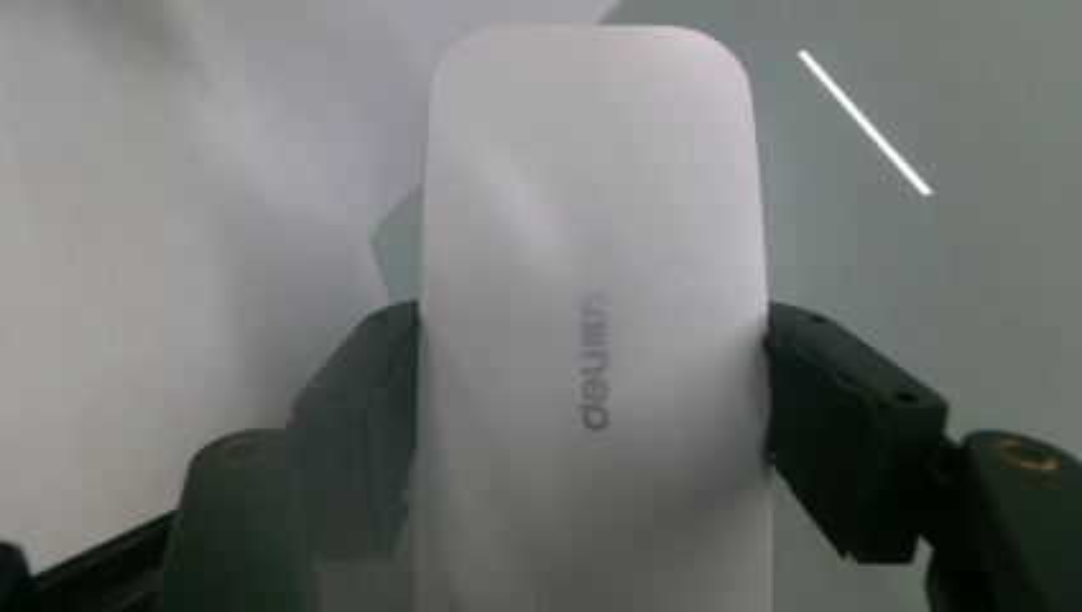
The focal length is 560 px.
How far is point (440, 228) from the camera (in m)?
0.092
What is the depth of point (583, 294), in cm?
8.6
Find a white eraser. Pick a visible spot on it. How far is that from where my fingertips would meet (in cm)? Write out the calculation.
Where the fingertips would meet: at (583, 337), depth ~ 11.2 cm
White eraser: at (595, 478), depth ~ 7.7 cm
Forward = object depth - fingertip depth = 7.7 - 11.2 = -3.5 cm
Right of the fingertips ~ -0.1 cm
Down from the fingertips ~ 1.8 cm
Straight-line distance = sqrt(forward**2 + right**2 + down**2) = sqrt((-3.5)**2 + (-0.1)**2 + 1.8**2) = 3.9 cm
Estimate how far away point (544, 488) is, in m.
0.077
